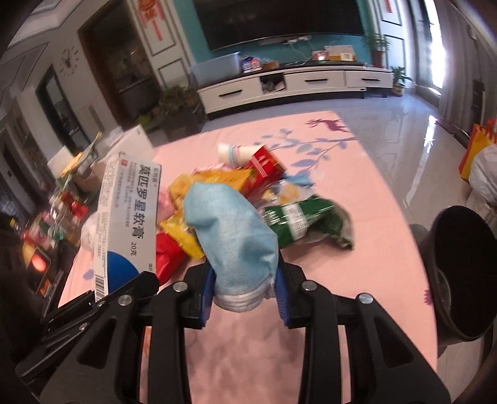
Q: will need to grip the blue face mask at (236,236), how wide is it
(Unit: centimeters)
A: roughly 3.7 centimeters
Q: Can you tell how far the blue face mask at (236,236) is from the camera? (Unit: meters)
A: 0.091 meters, roughly.
